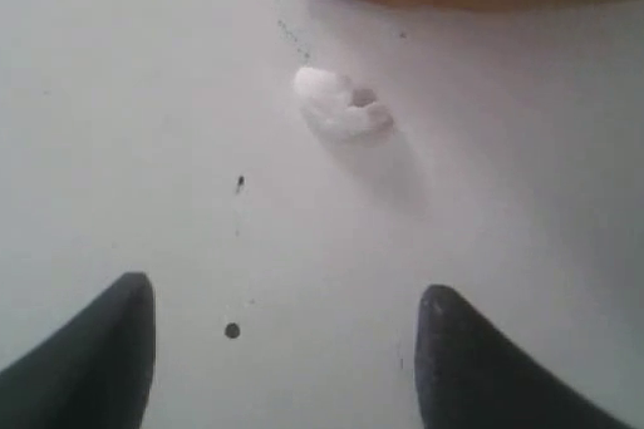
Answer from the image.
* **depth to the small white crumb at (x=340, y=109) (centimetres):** 18
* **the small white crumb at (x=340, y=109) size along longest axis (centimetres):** 3
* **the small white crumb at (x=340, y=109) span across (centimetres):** 2
